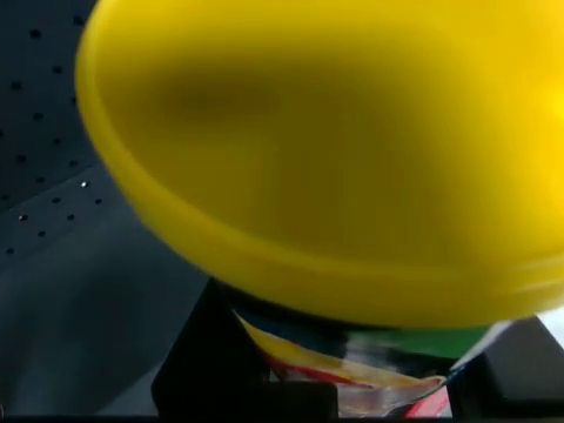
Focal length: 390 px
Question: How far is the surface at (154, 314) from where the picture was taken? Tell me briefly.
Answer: Estimated at 30.8 centimetres.

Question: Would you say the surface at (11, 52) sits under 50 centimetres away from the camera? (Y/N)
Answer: Y.

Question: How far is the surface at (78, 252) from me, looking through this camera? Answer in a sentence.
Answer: The camera is 34.8 centimetres from the surface at (78, 252).

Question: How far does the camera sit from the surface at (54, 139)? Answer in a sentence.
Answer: The depth is 30.8 centimetres.

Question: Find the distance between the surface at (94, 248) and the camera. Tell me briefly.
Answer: About 34.9 centimetres from the camera.

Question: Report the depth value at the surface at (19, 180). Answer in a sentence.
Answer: The depth is 31.0 centimetres.

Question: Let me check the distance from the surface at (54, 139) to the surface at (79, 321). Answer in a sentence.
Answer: It's about 14.1 centimetres.

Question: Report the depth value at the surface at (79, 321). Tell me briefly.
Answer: About 30.9 centimetres.

